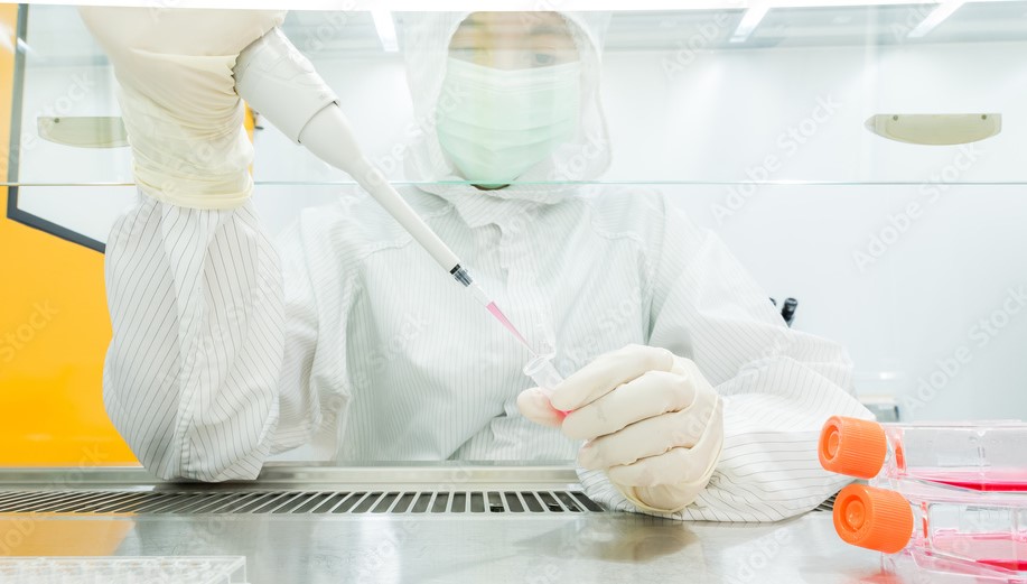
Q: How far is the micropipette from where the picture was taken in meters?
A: 0.556
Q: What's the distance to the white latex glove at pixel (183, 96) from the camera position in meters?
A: 0.609
